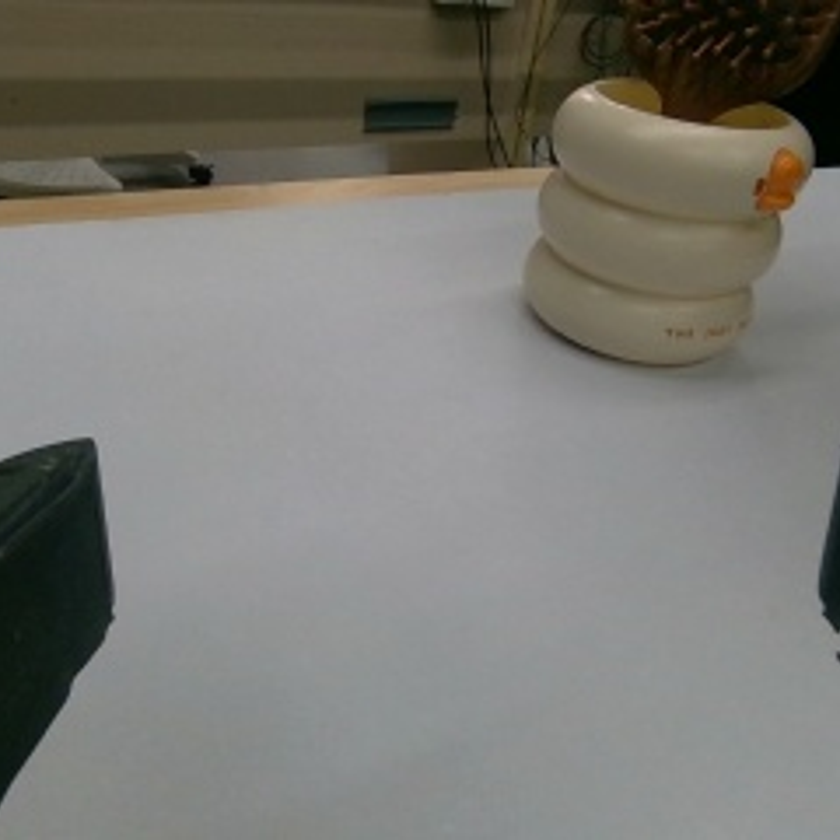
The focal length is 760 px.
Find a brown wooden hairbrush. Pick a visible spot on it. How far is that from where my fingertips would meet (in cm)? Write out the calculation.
Where the fingertips would meet: at (455, 463), depth ≈ 11.2 cm
Brown wooden hairbrush: at (726, 54), depth ≈ 28.8 cm
Forward = object depth - fingertip depth = 28.8 - 11.2 = 17.6 cm
Right of the fingertips ≈ 12.0 cm
Down from the fingertips ≈ -14.6 cm
Total distance = sqrt(forward^2 + right^2 + down^2) = sqrt(17.6^2 + 12.0^2 + (-14.6)^2) = 25.8 cm
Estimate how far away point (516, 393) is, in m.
0.300
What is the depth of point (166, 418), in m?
0.265
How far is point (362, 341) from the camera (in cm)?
32.2
